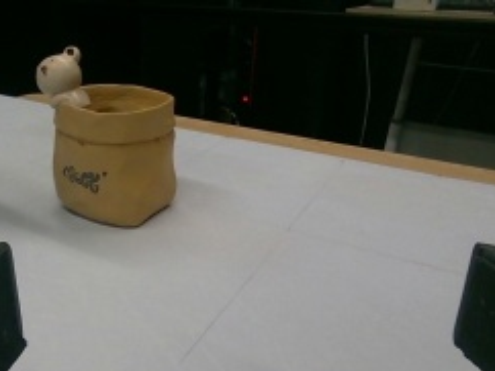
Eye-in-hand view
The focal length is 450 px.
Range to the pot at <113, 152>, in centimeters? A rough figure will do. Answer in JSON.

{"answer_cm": 27}

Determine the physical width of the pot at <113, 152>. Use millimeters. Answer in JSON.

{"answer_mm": 77}

